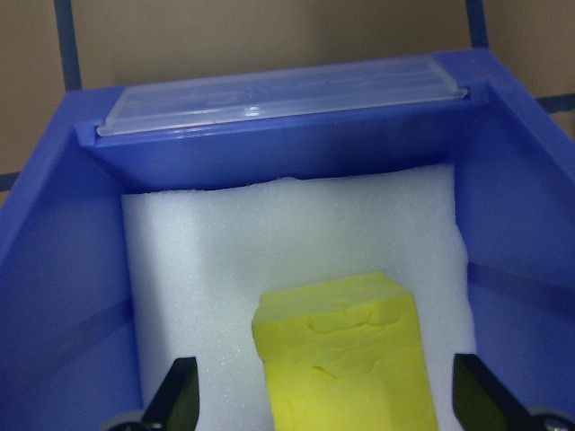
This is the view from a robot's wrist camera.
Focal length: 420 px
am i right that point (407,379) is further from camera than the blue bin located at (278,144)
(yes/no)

No.

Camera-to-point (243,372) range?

About 21.3cm.

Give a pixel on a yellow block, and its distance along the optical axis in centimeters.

(346,355), 15.3cm

